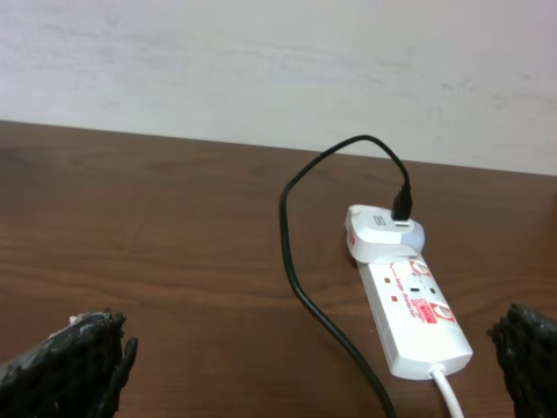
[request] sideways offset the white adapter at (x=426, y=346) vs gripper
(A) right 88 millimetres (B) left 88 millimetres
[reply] A
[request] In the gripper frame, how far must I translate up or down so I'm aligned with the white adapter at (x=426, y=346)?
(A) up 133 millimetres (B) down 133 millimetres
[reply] B
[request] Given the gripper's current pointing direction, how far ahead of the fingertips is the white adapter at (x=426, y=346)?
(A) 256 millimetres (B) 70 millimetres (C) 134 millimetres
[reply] C
